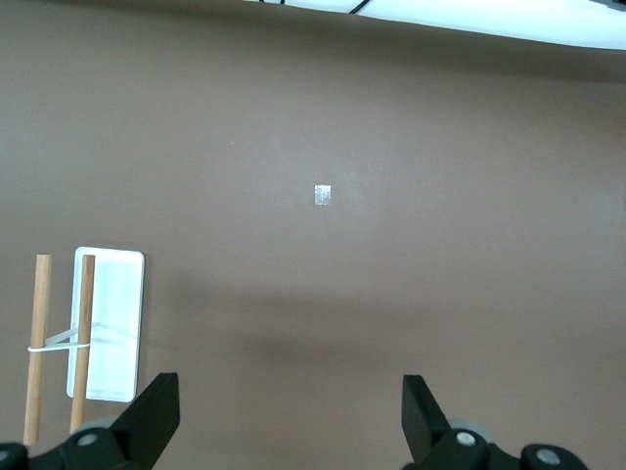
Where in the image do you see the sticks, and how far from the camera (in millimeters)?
[39,343], 467 millimeters

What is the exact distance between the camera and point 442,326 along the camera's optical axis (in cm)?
60.6

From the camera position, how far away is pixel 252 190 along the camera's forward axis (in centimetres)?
59.8

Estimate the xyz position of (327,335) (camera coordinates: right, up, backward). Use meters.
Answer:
(0.018, -0.154, -0.607)

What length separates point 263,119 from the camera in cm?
59.4

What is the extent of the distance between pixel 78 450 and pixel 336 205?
20.51 inches

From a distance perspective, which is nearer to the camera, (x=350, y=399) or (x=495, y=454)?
(x=495, y=454)

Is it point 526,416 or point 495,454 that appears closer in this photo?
point 495,454

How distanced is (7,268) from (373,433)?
645mm

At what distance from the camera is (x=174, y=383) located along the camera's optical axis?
147 millimetres

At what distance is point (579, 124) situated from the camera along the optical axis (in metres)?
0.595

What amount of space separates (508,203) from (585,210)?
0.125 metres

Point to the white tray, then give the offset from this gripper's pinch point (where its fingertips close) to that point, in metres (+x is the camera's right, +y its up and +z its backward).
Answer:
(122, 295), offset (-0.297, -0.027, -0.434)

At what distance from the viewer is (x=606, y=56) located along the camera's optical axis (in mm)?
591

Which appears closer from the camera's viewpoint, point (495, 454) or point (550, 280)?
point (495, 454)

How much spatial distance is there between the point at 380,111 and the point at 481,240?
259mm

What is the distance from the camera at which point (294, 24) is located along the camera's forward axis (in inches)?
23.16

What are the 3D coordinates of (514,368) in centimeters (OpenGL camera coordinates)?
(32.2, -20.9, -60.8)

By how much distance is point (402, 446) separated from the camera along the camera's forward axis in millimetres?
613
